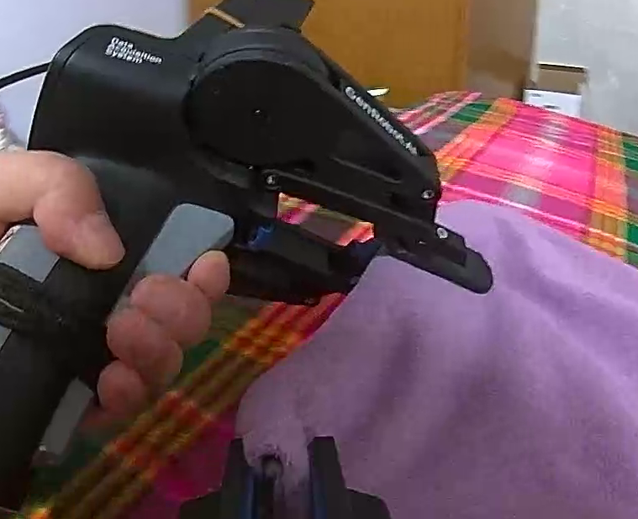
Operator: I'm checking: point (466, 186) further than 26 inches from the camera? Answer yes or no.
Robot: no
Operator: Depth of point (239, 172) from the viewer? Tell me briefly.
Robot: Approximately 6.0 inches.
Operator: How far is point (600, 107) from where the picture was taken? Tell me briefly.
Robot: Approximately 50.9 inches.
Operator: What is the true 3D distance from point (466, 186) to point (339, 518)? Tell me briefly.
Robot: ~13.8 inches
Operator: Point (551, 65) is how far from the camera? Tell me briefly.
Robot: 52.6 inches from the camera.
